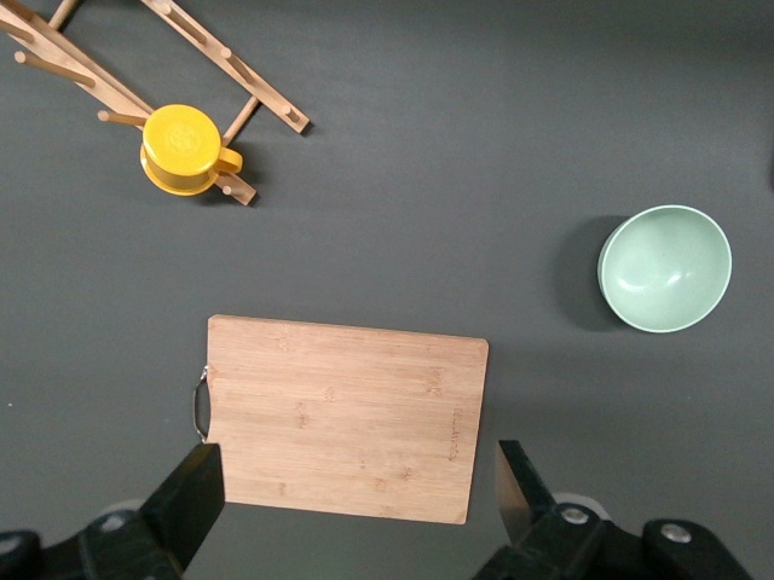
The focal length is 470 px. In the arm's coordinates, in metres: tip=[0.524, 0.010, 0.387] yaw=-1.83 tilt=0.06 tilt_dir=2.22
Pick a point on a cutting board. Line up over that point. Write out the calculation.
Cutting board: at (342, 419)
Where the gripper would land: (395, 301)
Error right in the image ≈ -0.066 m
Error up in the image ≈ -0.143 m
Image right, in the arm's axes = (cos(yaw), sin(yaw)) = (cos(-1.83), sin(-1.83)) = (-0.256, -0.967)
Image up, in the arm's axes = (-sin(yaw), cos(yaw)) = (0.967, -0.256)
Move = error right × image right + error up × image up = -0.066 × (-0.256, -0.967) + (-0.143) × (0.967, -0.256) = (-0.121, 0.100) m
New position = tip + move = (0.524, 0.010) + (-0.121, 0.100) = (0.403, 0.110) m
Distance to move = √((-0.121)² + 0.100²) = 0.157 m
Lined up before the move (within 0.02 m)? 0.157 ≥ 0.02, so no
